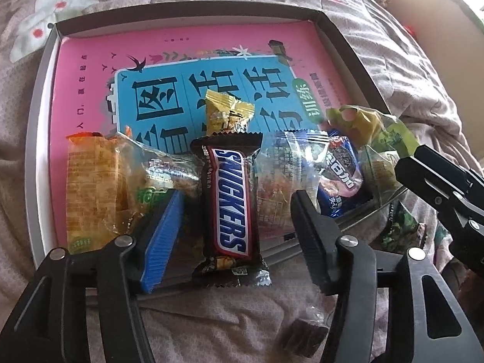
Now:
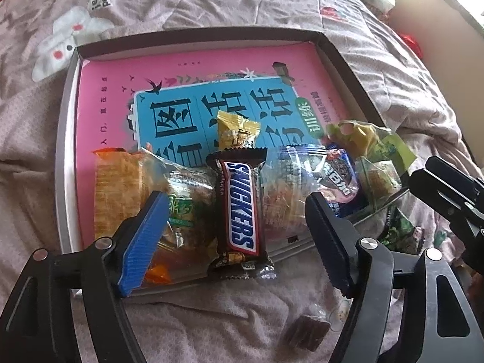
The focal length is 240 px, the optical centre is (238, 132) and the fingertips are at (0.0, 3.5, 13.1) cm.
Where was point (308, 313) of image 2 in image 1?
[305, 317]
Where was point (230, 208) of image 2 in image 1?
[219, 204]
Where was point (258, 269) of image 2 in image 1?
[251, 274]
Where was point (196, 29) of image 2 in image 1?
[185, 2]
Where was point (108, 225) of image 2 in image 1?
[80, 221]
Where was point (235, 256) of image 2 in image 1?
[224, 261]
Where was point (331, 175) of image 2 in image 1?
[333, 165]
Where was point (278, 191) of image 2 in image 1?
[275, 183]
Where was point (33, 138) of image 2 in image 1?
[5, 123]
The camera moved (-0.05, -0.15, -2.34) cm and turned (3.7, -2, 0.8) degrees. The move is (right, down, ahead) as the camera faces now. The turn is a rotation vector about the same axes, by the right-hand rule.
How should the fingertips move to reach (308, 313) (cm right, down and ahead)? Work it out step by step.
Same point in image 1: (305, 317)
Lens distortion: large, but it has little effect on this depth
Without the rotation = (305, 317) rotated by (-3.7, 2, -0.8) degrees = (321, 344)
Shift in y = 344 - 313 = 31 px
Pixels from centre = 344 - 132 = 212 px
Depth = (focal length · move down - pixels from centre · move ahead) / shift = (240 · (-0.15) - 212 · (-2.34)) / 31 = (-36 - (-496.08)) / 31 = 460.08 / 31 = 14.8 cm
Right of the camera ≈ 5.7 cm
Down from the camera ≈ 14.8 cm
From the fingertips = (right, down, depth) - fingertips = (5.7, 14.8, 14.8) - (0.0, 3.5, 13.1) = (5.7, 11.3, 1.7) cm
Is that point where the fingertips would close? no
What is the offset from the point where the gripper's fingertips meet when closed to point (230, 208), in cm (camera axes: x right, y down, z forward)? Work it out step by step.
Same point in image 1: (219, 204)
Lens distortion: small
Without the rotation = (219, 204) rotated by (-3.7, 2, -0.8) degrees = (228, 221)
Shift in y = 221 - 208 = 13 px
Pixels from centre = 221 - 132 = 89 px
Depth = (focal length · move down - pixels from centre · move ahead) / shift = (240 · (-0.15) - 89 · (-2.34)) / 13 = (-36 - (-208.26)) / 13 = 172.26 / 13 = 13.3 cm
Right of the camera = (x - centre x) · depth / focal length = (230 - 238) · 13.3 / 240 = -0.4 cm
Down from the camera = (y - centre y) · depth / focal length = (208 - 132) · 13.3 / 240 = 4.2 cm
From the fingertips = (right, down, depth) - fingertips = (-0.4, 4.2, 13.3) - (0.0, 3.5, 13.1) = (-0.4, 0.7, 0.2) cm
Is that point where the fingertips would close? yes
